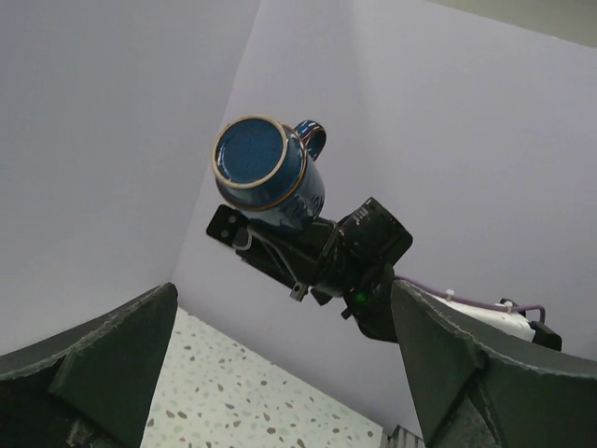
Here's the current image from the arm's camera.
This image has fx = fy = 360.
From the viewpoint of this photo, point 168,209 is 92.3 cm away.
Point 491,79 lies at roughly 72.9 cm from the camera.
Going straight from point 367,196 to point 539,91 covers 39.4 cm.
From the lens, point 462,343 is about 8.4 cm away.
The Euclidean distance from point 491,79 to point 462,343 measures 79.8 cm.
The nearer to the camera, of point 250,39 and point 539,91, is point 539,91.
